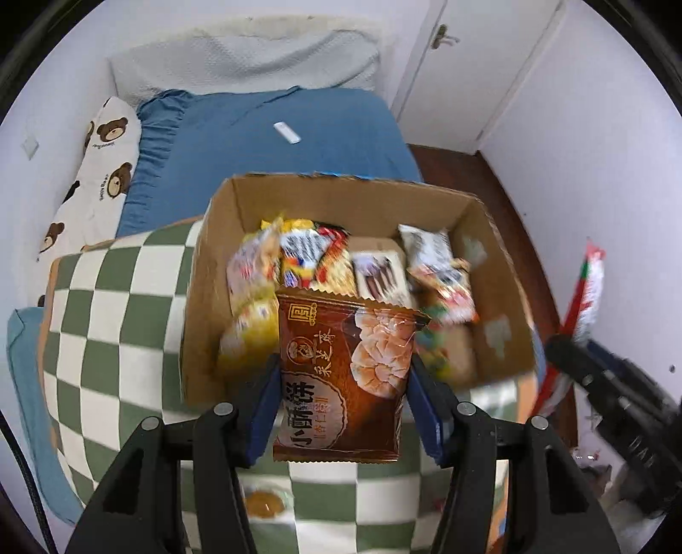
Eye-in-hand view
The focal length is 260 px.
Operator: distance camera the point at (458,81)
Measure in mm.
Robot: Approx. 1164 mm.
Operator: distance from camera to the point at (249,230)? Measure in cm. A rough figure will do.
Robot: Approx. 34 cm.
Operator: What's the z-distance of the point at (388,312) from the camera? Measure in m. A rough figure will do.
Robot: Approx. 0.10 m.
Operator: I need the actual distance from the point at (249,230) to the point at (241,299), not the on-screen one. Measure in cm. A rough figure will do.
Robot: Approx. 12 cm.
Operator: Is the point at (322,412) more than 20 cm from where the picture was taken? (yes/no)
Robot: No.
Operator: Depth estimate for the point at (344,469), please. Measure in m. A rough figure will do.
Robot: Approx. 0.24 m.
